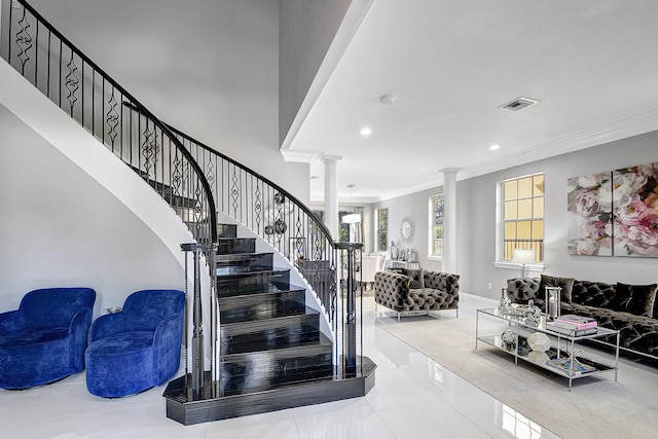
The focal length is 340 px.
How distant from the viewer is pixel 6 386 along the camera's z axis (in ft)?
9.68

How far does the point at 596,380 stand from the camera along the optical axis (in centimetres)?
319

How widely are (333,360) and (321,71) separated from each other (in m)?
2.66

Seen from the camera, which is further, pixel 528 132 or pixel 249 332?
pixel 528 132

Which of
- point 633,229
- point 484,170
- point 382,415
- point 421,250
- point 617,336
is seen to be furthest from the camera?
point 421,250

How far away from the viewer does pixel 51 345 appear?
3074 millimetres

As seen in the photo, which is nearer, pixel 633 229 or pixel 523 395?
pixel 523 395

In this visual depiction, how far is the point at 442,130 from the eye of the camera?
452 centimetres

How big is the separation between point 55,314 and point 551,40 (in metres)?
5.21

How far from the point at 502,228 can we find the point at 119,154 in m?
6.68

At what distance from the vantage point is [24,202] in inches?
154

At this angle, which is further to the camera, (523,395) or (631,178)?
(631,178)

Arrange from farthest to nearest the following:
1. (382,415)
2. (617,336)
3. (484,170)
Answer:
(484,170), (617,336), (382,415)

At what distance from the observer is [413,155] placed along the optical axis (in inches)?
233

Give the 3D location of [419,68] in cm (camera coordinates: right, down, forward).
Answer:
(79, -131, 290)

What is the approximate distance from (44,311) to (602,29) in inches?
219

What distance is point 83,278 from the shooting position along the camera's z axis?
13.2 feet

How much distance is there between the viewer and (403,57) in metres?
2.73

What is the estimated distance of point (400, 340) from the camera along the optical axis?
4.49 meters

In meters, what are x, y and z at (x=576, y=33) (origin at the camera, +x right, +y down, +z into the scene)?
(1.77, -1.33, 2.40)

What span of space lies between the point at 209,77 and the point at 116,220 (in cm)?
271

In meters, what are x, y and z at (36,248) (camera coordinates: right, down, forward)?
(-3.41, 0.34, 3.92)

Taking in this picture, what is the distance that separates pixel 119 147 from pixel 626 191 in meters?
6.99
